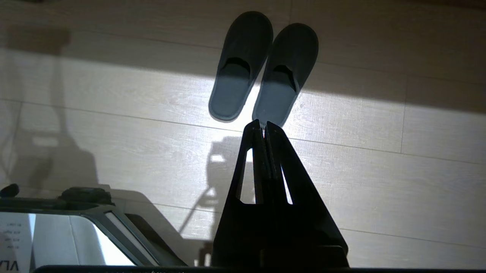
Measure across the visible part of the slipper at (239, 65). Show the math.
Physical size ≈ 9.6 cm
Edge pixels: (220, 60), (259, 71)
Size in pixels = √((259 − 220)² + (71 − 60)²) = 41 px
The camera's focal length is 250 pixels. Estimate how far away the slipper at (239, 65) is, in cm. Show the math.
Distance = focal length × physical size ÷ size in pixels = 250 × 9.6 ÷ 41 = 58.5 cm
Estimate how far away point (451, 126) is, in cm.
59.3
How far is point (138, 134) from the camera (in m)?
0.586
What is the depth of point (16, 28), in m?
0.598
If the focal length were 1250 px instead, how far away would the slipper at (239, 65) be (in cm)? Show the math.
Distance = focal length × physical size ÷ size in pixels = 1250 × 9.6 ÷ 41 = 292.7 cm
